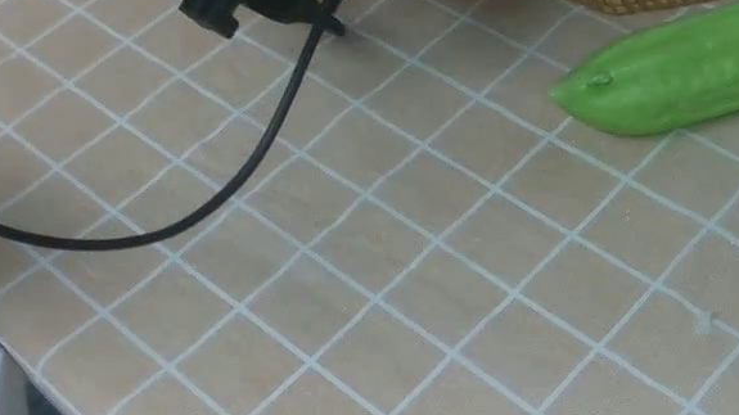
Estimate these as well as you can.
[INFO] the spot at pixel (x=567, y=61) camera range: 59.3 cm
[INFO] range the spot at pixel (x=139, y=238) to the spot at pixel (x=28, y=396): 8.8 cm
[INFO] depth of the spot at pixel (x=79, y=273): 57.8 cm
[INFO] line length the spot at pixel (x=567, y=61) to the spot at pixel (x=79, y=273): 25.8 cm
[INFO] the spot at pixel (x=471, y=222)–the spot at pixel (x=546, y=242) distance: 3.9 cm
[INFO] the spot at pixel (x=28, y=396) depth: 57.4 cm
